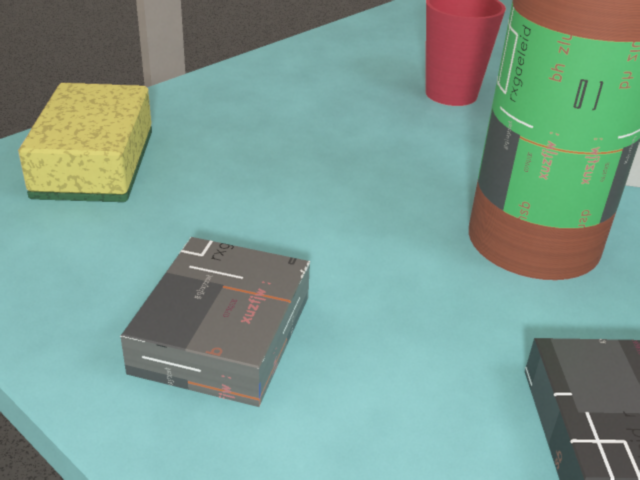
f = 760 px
I'd like the distance from the camera to the sponge at pixel (87, 143). [inches] Just the number.
Answer:
20.0
How far into the scene is the cup at pixel (459, 47), counting from the camera, in inches? Just the number.
Answer:
24.8
Range to the surface at (263, 424), in inches? Just the number.
Answer:
14.7
